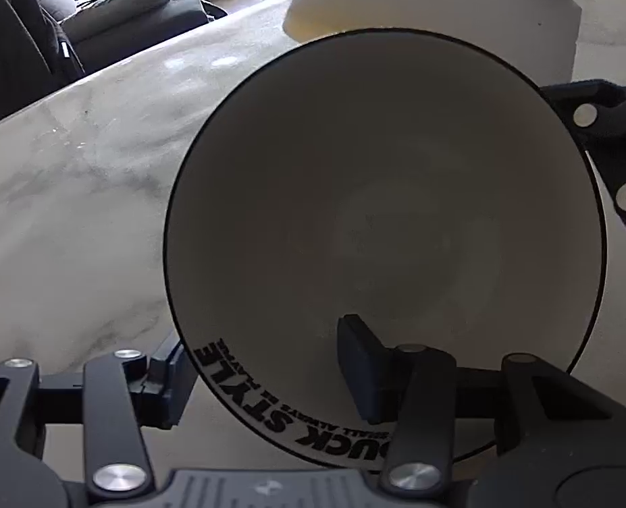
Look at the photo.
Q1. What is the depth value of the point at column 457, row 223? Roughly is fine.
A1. ~138 millimeters.

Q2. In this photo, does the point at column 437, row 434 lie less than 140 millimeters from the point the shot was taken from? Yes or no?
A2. Yes.

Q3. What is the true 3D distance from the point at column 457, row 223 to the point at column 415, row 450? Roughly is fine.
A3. ~82 millimeters.

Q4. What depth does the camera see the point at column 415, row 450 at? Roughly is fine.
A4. ~69 millimeters.

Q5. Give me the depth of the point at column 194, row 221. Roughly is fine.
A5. ~131 millimeters.

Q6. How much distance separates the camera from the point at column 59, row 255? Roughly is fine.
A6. ~248 millimeters.

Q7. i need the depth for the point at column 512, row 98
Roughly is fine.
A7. ~115 millimeters.

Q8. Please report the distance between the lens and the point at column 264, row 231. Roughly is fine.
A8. ~139 millimeters.

